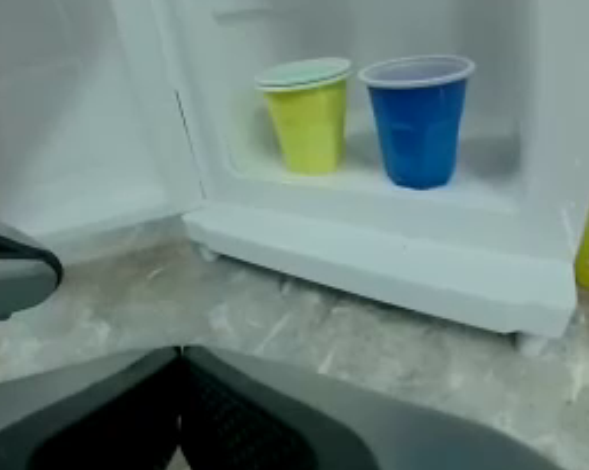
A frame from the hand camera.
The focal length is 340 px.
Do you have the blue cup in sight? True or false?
True
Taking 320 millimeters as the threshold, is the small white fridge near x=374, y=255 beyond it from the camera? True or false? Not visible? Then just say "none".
False
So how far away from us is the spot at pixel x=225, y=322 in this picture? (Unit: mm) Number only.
271
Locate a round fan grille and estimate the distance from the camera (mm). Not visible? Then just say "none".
none
